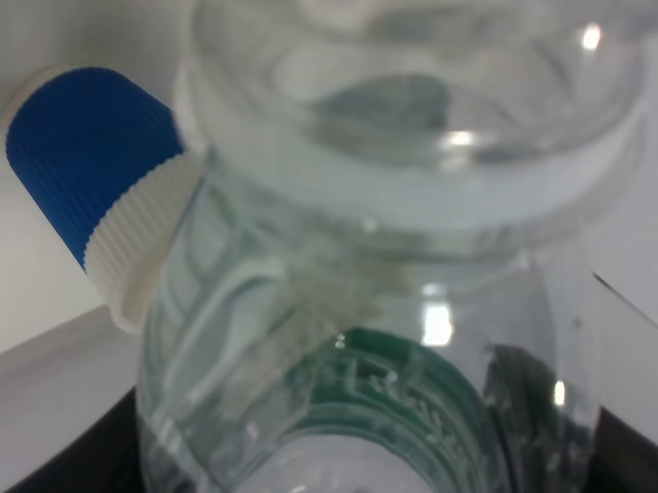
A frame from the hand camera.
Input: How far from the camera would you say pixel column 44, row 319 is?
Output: 364 mm
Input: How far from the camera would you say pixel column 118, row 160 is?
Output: 230 mm
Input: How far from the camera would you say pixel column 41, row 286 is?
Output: 338 mm
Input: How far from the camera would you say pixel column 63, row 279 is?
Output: 350 mm
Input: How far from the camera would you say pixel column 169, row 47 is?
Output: 281 mm
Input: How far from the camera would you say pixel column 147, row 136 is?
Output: 238 mm
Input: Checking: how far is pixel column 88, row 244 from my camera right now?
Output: 226 mm
